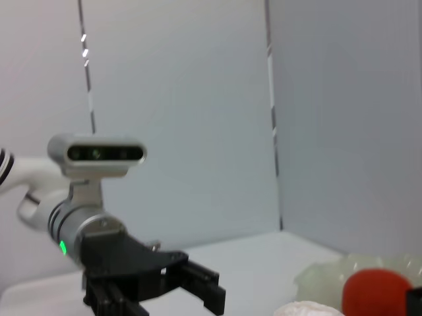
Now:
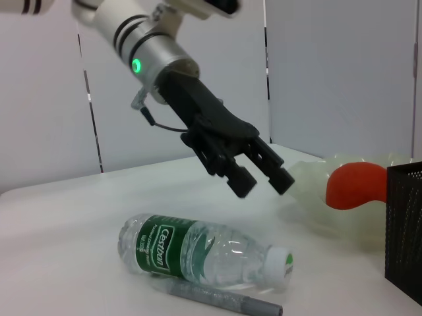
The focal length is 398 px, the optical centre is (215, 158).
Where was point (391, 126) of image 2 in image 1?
[406, 223]
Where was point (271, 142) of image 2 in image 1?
[281, 228]
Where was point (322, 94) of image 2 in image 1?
[332, 185]
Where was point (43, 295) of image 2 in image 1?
out of view
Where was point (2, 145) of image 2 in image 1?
[10, 238]
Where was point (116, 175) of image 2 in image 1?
hidden
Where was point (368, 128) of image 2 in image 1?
[382, 223]
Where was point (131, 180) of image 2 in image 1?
hidden
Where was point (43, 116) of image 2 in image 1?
hidden
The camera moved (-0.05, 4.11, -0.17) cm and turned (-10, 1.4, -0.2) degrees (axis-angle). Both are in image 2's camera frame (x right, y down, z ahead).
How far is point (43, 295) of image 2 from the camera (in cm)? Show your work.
Match in image 1: out of view, so can't triangulate
Depth by eye ≈ 40.1 cm
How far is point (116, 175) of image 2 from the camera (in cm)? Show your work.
Match in image 1: hidden, so can't triangulate
Depth by eye ≈ 81.1 cm
